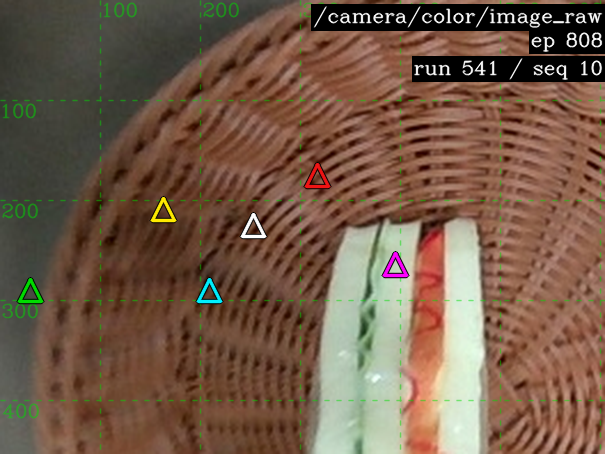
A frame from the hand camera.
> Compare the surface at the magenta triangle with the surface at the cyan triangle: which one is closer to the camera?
The surface at the magenta triangle.
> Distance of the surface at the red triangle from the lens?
The camera is 31.7 centimeters from the surface at the red triangle.
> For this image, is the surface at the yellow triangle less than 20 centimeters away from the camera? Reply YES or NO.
NO
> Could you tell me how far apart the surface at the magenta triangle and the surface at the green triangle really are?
Around 15.0 centimeters.
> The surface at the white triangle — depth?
About 32.3 centimeters from the camera.
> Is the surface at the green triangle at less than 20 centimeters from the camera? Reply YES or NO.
NO
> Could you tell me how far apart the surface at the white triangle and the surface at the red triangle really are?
About 2.9 centimeters, straight-line.
